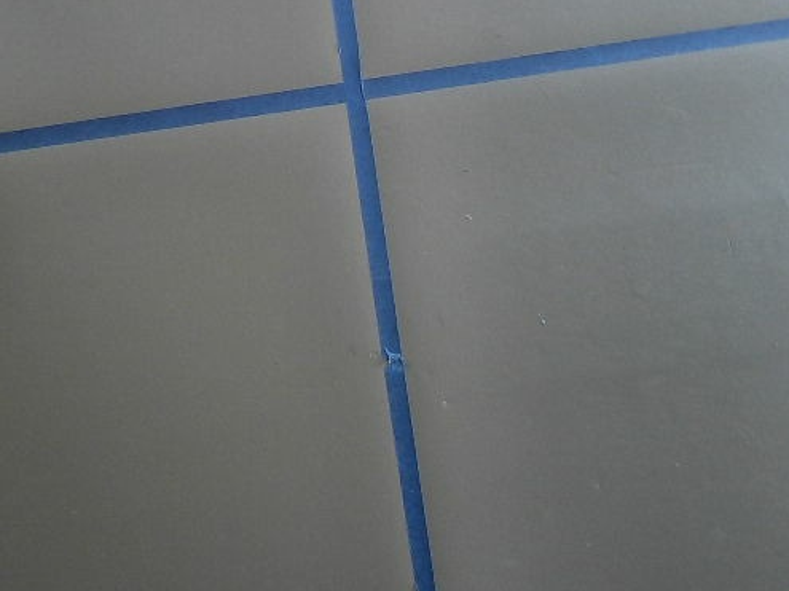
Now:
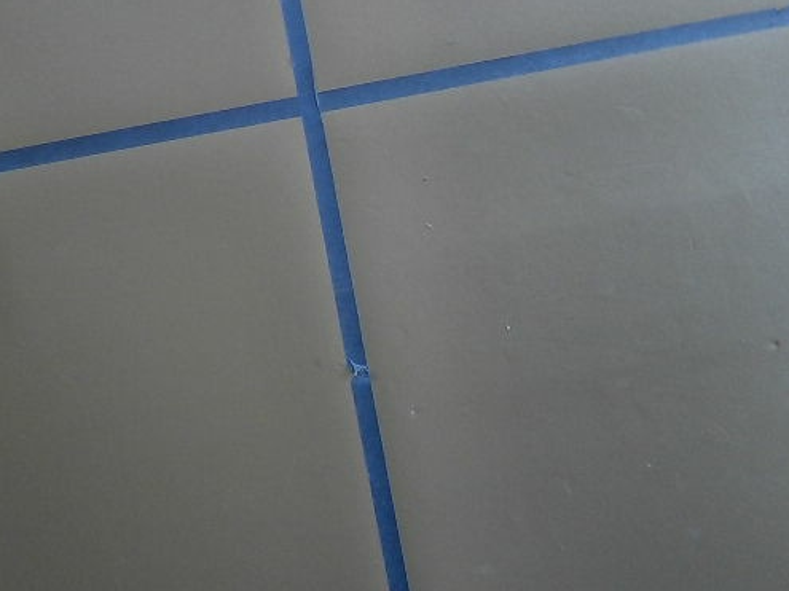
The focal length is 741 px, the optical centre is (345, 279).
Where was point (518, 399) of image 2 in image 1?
[551, 393]
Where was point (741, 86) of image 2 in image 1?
[786, 91]
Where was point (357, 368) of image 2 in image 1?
[392, 356]
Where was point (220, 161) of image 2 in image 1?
[263, 145]
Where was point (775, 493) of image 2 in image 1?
out of view
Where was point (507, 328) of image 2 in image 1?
[542, 323]
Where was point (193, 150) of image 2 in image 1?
[237, 132]
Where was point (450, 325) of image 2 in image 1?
[485, 317]
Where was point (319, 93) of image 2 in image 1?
[365, 80]
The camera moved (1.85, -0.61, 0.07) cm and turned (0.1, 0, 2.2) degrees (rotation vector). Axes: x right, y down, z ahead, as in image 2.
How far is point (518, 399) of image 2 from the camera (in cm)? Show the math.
Same point in image 1: (551, 393)
Lens distortion: small
Without the rotation = (551, 393) rotated by (-0.1, 0, -2.2) degrees = (555, 386)
Shift in x = 555 - 518 = 37 px
Pixels from centre = 555 - 345 = 210 px
Depth = (focal length * move right - pixels from centre * move ahead) / shift = (741 * 1.85 - 210 * 0.07) / 37 = (1370.85 - 14.7) / 37 = 1356.15 / 37 = 36.7 cm
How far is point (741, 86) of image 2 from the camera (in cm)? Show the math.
Same point in image 1: (786, 91)
Lens distortion: small
Without the rotation = (786, 91) rotated by (-0.1, 0, -2.2) degrees = (778, 76)
Shift in x = 778 - 741 = 37 px
Pixels from centre = 778 - 345 = 433 px
Depth = (focal length * move right - pixels from centre * move ahead) / shift = (741 * 1.85 - 433 * 0.07) / 37 = (1370.85 - 30.31) / 37 = 1340.54 / 37 = 36.2 cm
